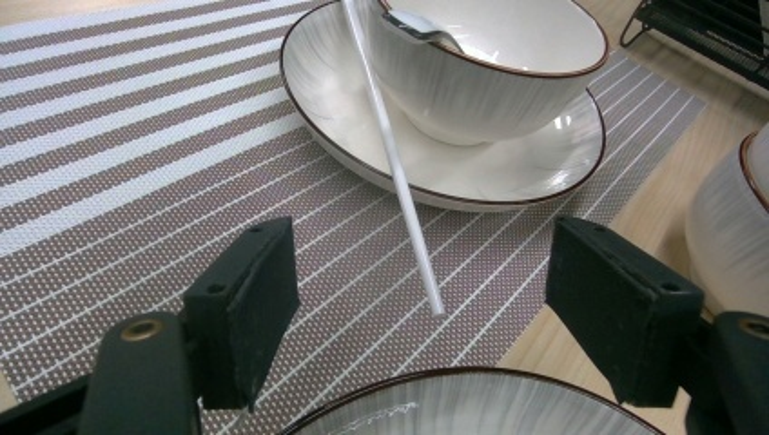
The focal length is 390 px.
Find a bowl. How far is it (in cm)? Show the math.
Position in the image: (479, 95)
Edge pixels: (376, 72), (590, 72)
Size in the image = 590 - 376 = 214 px
Actual size: about 9.1 cm
Distance = focal length * actual size / size in the image = 390 * 9.1 / 214 = 16.6 cm
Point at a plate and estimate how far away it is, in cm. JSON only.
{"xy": [508, 174], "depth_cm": 21.2}
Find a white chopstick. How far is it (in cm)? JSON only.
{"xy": [405, 207], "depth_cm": 14.7}
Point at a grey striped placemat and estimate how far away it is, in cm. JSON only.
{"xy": [162, 153], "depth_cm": 18.5}
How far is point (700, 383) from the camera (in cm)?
6.2
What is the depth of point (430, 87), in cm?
16.3
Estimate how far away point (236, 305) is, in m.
0.07
